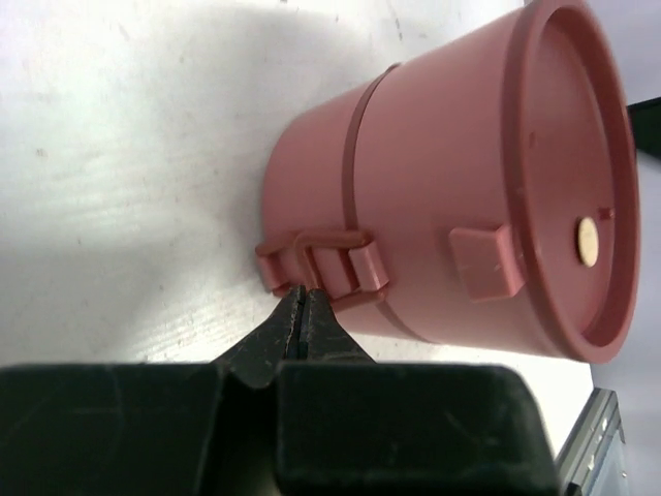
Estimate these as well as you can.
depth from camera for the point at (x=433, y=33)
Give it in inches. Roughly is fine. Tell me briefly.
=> Estimated at 13 in.
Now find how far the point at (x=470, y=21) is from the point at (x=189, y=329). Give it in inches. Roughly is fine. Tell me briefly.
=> The distance is about 15 in.
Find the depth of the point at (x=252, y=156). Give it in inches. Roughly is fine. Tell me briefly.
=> It's about 9 in away.
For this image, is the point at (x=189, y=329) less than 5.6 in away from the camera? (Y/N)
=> N.
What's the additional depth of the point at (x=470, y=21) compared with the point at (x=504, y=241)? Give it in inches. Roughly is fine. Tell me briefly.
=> Roughly 11 in farther from the camera.
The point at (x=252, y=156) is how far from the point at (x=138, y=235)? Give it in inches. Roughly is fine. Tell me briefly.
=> Just about 3 in.
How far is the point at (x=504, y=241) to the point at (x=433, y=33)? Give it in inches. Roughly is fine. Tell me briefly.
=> Just about 12 in.
